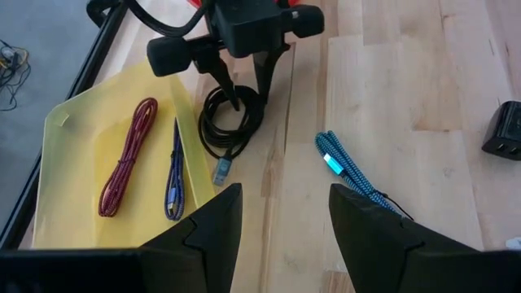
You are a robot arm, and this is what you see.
**Question:** If this photo were mirrored horizontally, on which side of the black plug cube at (x=501, y=145) would the gripper appear, right or left?
**Answer:** Right.

**Question:** Would a small move of the gripper to the camera's right take it farther from the black plug cube at (x=501, y=145)?
**Answer:** No.

